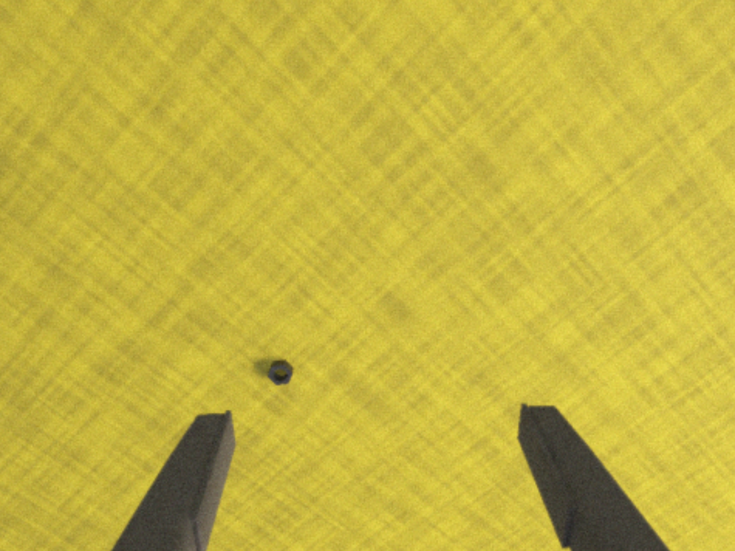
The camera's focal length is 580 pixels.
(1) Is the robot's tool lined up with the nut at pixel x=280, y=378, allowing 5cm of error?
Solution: No.
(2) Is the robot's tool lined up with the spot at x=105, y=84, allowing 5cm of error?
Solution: No.
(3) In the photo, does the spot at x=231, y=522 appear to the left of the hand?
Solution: Yes.
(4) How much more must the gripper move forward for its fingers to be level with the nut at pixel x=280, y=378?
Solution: Approximately 10.8cm.
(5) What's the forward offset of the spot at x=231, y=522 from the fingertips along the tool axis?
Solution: Close to 10.9cm.
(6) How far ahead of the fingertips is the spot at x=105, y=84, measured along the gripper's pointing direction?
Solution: About 11.1cm along the axis.
